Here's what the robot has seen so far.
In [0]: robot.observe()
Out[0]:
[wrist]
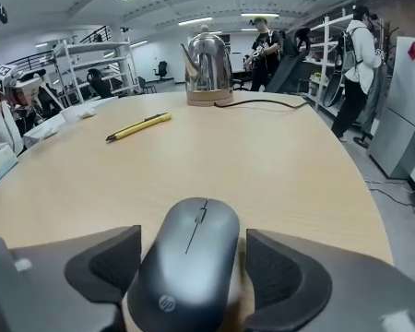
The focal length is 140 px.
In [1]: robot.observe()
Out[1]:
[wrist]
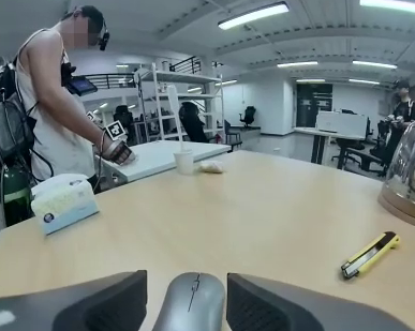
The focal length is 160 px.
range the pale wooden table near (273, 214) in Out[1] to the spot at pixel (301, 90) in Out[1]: 6.877 m
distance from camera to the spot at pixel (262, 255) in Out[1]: 0.197 m
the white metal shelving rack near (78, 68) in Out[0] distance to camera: 1.817 m
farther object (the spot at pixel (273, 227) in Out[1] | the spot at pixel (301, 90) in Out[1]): The spot at pixel (301, 90) in Out[1]
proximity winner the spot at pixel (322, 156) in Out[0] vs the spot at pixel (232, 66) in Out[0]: The spot at pixel (322, 156) in Out[0]
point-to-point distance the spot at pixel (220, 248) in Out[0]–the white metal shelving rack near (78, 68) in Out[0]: 3.800 m
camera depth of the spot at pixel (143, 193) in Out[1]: 0.407 m
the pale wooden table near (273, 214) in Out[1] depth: 0.289 m
